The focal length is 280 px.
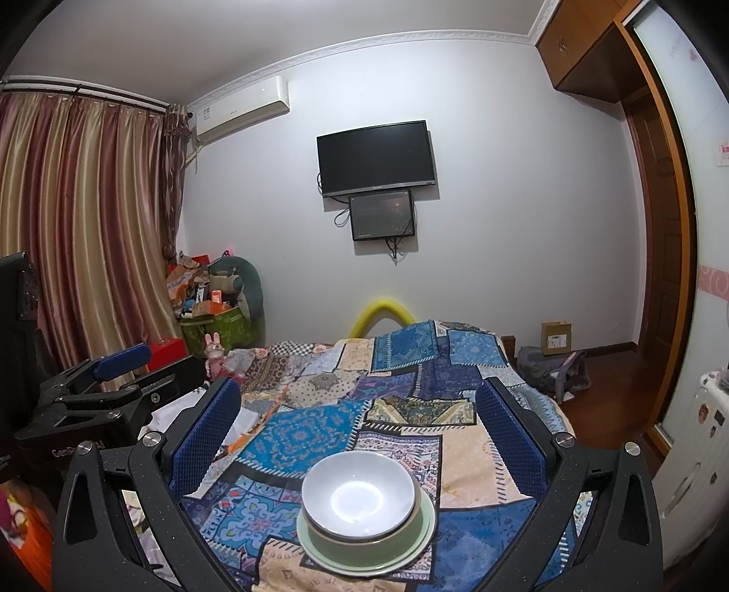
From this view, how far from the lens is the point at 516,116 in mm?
1377

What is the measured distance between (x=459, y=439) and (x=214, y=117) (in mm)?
2568

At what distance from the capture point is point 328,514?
11.41 inches

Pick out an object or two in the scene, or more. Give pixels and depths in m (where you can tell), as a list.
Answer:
- pale green plate (318, 558)
- television (375, 157): 1.614 m
- green bowl (364, 544): 0.232 m
- white bowl (359, 493): 0.339 m
- curtains (77, 218)
- patchwork cloth (296, 432): 0.583 m

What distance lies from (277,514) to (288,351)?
1009 millimetres

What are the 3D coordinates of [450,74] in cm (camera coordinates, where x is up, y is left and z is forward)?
(159.5, -65.5, 140.1)

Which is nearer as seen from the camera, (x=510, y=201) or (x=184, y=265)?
(x=510, y=201)

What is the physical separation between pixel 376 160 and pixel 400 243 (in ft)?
1.84

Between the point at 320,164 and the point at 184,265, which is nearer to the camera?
the point at 320,164

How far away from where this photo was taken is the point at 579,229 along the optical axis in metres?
1.45

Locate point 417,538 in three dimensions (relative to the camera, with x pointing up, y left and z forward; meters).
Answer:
(-0.308, -0.079, 0.264)

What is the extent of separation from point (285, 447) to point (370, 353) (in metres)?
0.63

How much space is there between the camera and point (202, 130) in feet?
5.82

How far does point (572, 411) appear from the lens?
1170 millimetres

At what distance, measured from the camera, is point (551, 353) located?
4.573 ft

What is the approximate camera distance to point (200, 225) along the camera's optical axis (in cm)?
209.1

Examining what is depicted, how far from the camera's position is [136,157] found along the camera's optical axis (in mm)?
1441

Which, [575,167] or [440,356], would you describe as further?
[575,167]
